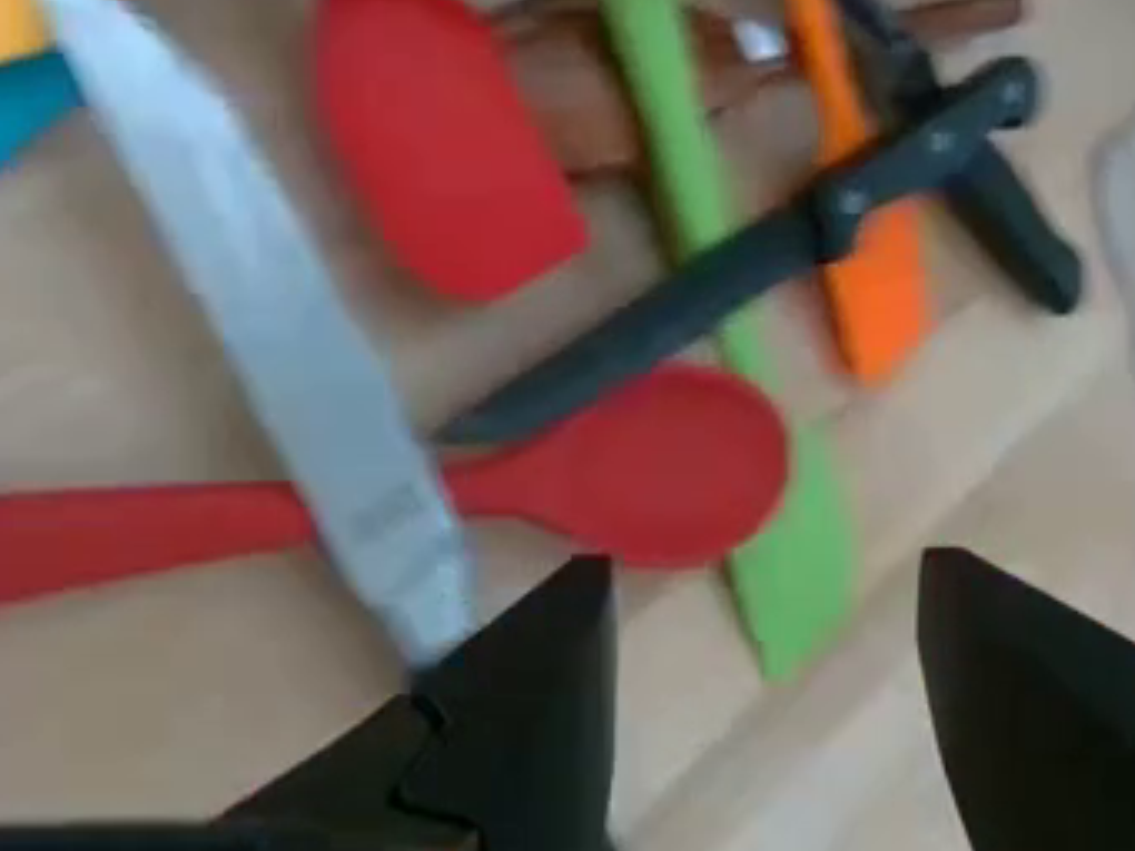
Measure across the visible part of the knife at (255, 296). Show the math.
Physical size ≈ 2.1 cm
Edges: (210, 321), (322, 262)
Size in the image = √((322 − 210)² + (321 − 262)²) = 127 px
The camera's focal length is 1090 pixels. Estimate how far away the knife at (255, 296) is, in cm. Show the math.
Distance = focal length × physical size ÷ size in the image = 1090 × 2.1 ÷ 127 = 18.0 cm
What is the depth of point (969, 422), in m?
0.324
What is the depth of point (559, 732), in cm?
7.7
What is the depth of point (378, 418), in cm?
19.0
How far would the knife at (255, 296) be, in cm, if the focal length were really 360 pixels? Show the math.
Distance = focal length × physical size ÷ size in the image = 360 × 2.1 ÷ 127 = 6.0 cm
